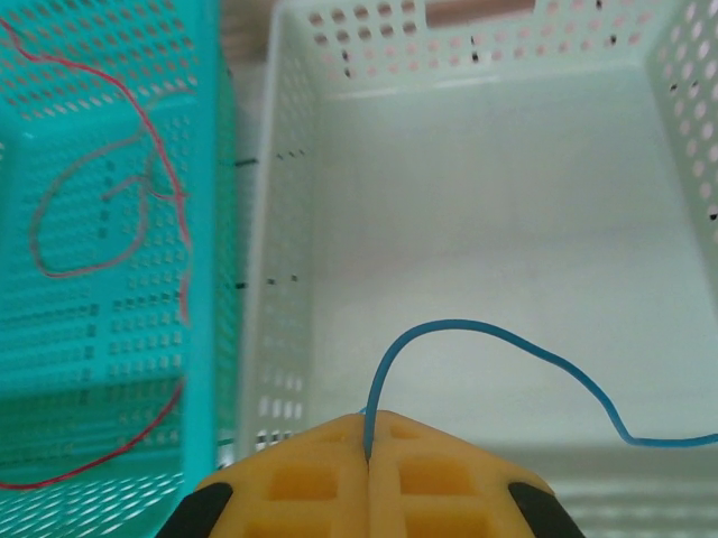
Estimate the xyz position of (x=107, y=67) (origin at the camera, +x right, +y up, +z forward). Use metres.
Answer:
(-0.193, 0.158, 0.337)

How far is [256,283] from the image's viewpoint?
8.23 inches

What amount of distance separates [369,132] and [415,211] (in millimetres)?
73

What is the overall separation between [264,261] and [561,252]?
18.0 cm

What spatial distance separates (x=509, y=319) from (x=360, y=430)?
204 millimetres

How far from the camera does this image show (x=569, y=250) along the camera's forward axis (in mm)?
272

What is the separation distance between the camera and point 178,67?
34.2cm

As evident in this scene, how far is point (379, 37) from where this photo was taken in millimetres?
294

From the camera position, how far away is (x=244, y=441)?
0.182 meters

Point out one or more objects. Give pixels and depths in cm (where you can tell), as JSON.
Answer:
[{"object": "teal basket", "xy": [209, 224], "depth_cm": 19.6}, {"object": "thin blue wire", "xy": [495, 331]}, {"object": "pale mint basket", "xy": [448, 202], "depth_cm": 29.6}, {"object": "pale green perforated plastic basket", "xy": [472, 168], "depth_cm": 30.2}]

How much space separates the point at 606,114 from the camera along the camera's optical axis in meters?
0.299

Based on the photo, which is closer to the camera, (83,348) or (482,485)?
(482,485)

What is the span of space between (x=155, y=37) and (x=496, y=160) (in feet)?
0.859

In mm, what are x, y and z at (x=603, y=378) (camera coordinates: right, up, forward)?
(136, -58, 244)

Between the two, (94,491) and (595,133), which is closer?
(94,491)

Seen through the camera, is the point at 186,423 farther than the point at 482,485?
Yes

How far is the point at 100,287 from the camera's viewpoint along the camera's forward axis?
31.6cm

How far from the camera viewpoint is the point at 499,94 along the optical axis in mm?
318
